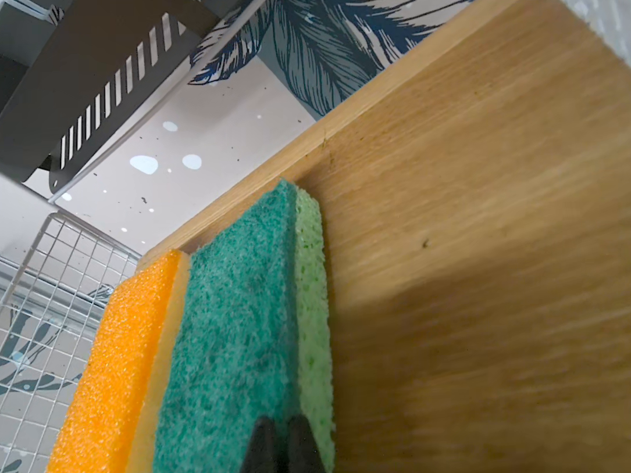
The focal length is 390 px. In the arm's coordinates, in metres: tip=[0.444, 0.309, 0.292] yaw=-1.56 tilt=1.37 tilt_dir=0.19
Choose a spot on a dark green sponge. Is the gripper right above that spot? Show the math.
Dark green sponge: at (234, 359)
Spot straight below the gripper: (341, 462)
Offset right in the picture ≈ -0.024 m
Offset up in the picture ≈ 0.028 m
Picture right, in the arm's axes = (cos(yaw), sin(yaw)) = (cos(-1.56), sin(-1.56)) = (0.011, -1.000)
Picture up, in the arm's axes = (-sin(yaw), cos(yaw)) = (1.000, 0.011)
Move = offset right * picture right + offset up * picture up = -0.024 * (0.011, -1.000) + 0.028 * (1.000, 0.011) = (0.028, 0.024) m
New position = tip + move = (0.444, 0.309) + (0.028, 0.024) = (0.472, 0.333) m
Length of the move = sqrt(0.028^2 + 0.024^2) = 0.037 m
Lined up (within 0.02 m)? 0.037 >= 0.02, so no
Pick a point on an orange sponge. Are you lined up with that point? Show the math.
Orange sponge: at (99, 468)
Spot straight below the gripper: (341, 462)
Offset right in the picture ≈ -0.106 m
Offset up in the picture ≈ 0.016 m
Picture right, in the arm's axes = (cos(yaw), sin(yaw)) = (cos(-1.56), sin(-1.56)) = (0.011, -1.000)
Picture up, in the arm's axes = (-sin(yaw), cos(yaw)) = (1.000, 0.011)
Move = offset right * picture right + offset up * picture up = -0.106 * (0.011, -1.000) + 0.016 * (1.000, 0.011) = (0.015, 0.106) m
New position = tip + move = (0.444, 0.309) + (0.015, 0.106) = (0.459, 0.415) m
Length of the move = sqrt(0.015^2 + 0.106^2) = 0.107 m
Lined up (within 0.02 m)? 0.107 >= 0.02, so no
